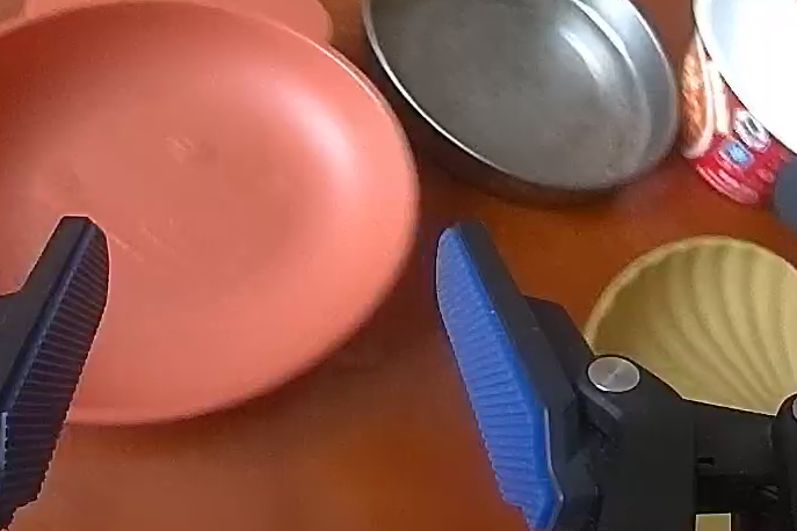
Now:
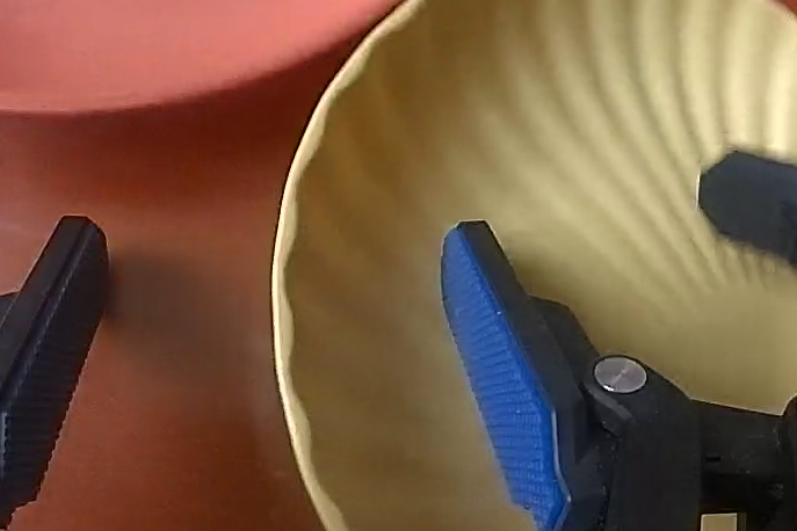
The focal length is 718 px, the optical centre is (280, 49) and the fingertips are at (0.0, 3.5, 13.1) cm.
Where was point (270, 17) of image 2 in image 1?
[262, 327]
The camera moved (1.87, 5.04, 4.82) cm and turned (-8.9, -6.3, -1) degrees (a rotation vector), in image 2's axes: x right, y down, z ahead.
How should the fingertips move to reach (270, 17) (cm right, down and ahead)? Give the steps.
Same point in image 1: (262, 327)
Lens distortion: too large to triangulate
Depth by eye ≈ 15.2 cm
Right of the camera = (x − centre x) × depth ÷ focal length = (270 − 280) × 15.2 ÷ 718 = -0.2 cm
Down from the camera = (y − centre y) × depth ÷ focal length = (17 − 49) × 15.2 ÷ 718 = -0.7 cm
From the fingertips = (right, down, depth) − fingertips = (-0.2, -0.7, 15.2) − (0.0, 3.5, 13.1) = (-0.2, -4.2, 2.1) cm
Would the fingertips close on that exact spot? no
